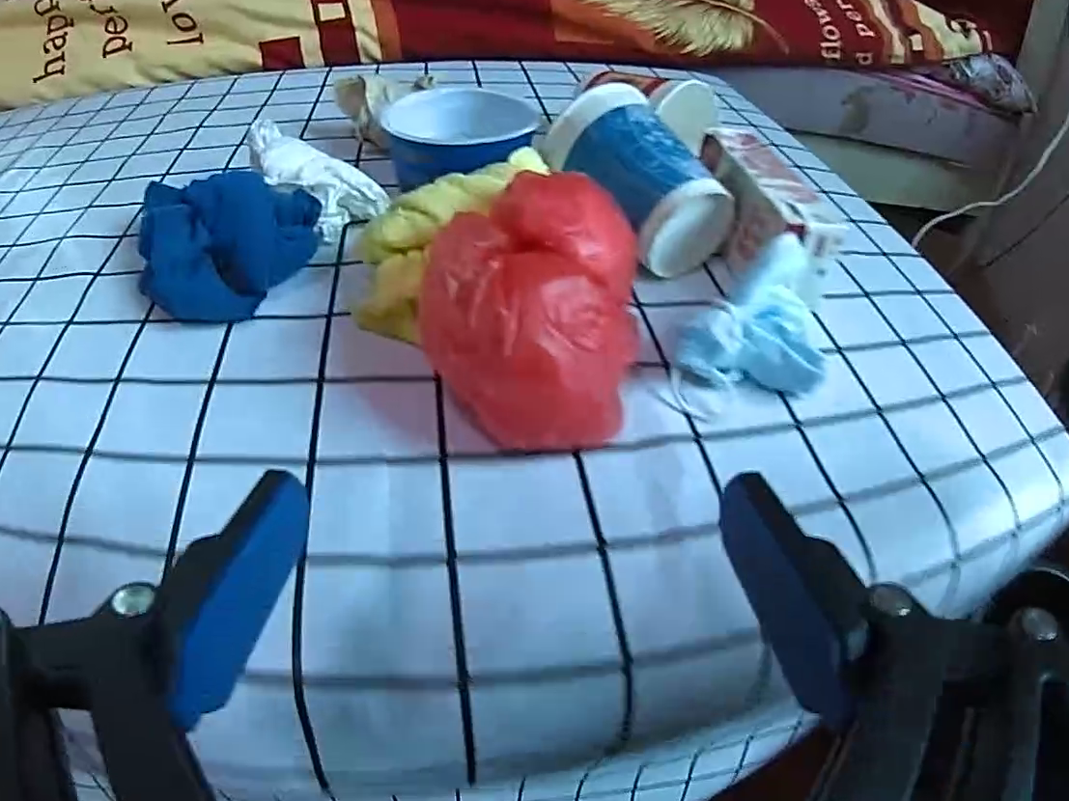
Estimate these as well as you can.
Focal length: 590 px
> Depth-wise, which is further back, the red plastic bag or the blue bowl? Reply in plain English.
the blue bowl
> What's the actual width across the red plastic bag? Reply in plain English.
Around 2.7 in across.
